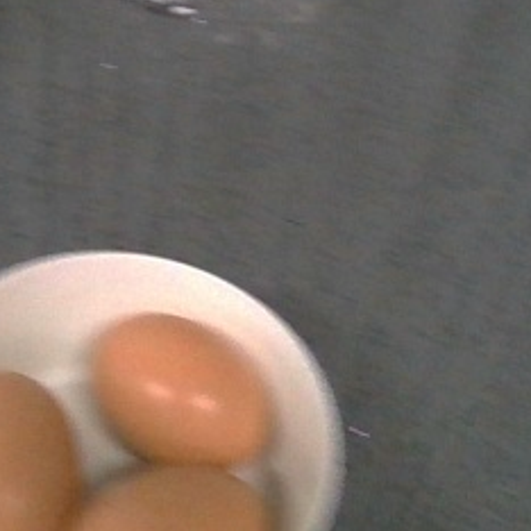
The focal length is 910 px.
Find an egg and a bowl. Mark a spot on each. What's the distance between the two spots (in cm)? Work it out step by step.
Egg: at (182, 393), depth: about 25.3 cm
Bowl: at (35, 314), depth: about 27.4 cm
Gap in the image plane: about 4.8 cm
Depth gap = 27.4 - 25.3 = 2.1 cm
Total distance = sqrt(gap in the image plane^2 + depth gap^2) = sqrt(4.8^2 + 2.1^2) = 5.2 cm
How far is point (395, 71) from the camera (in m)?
0.46
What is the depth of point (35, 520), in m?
0.23
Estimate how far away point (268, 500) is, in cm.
24.4
